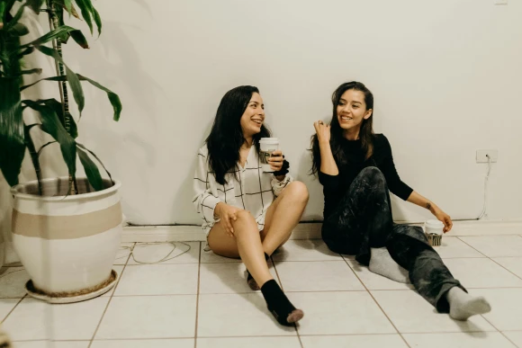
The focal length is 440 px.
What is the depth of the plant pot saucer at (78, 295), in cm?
169.6
